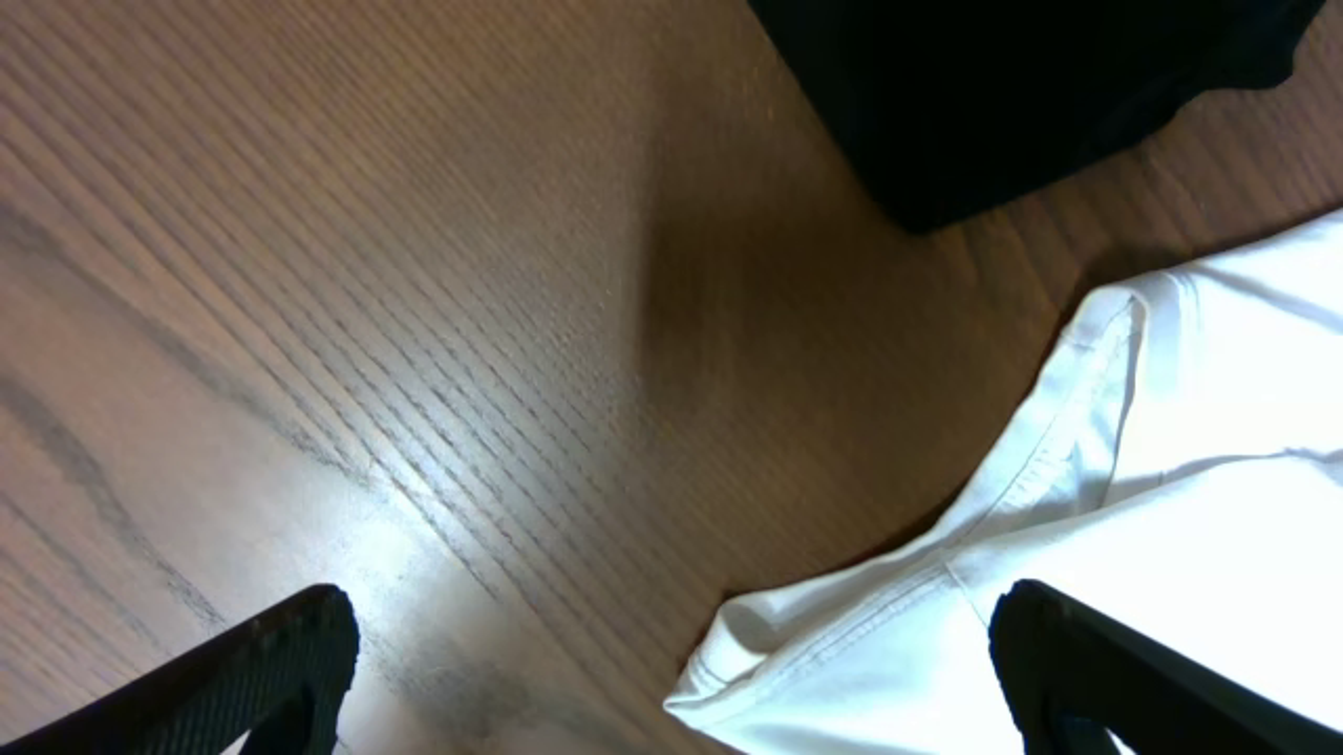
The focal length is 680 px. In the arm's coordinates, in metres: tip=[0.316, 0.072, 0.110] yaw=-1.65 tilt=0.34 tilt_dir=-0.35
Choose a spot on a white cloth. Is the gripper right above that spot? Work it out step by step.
White cloth: pixel (1155, 493)
Going straight down, the gripper lands at: (637, 436)
Error right in the image ≈ 0.167 m
Error up in the image ≈ -0.018 m
Image right, in the arm's axes = (cos(yaw), sin(yaw)) = (cos(-1.65), sin(-1.65)) = (-0.079, -0.997)
Image up, in the arm's axes = (-sin(yaw), cos(yaw)) = (0.997, -0.079)
Move = error right × image right + error up × image up = 0.167 × (-0.079, -0.997) + (-0.018) × (0.997, -0.079) = (-0.031, -0.165) m
Target = tip + move = (0.316, 0.072) + (-0.031, -0.165) = (0.285, -0.093) m
Distance to move = √((-0.031)² + (-0.165)²) = 0.168 m
Lined up (within 0.02 m)? 0.168 ≥ 0.02, so no
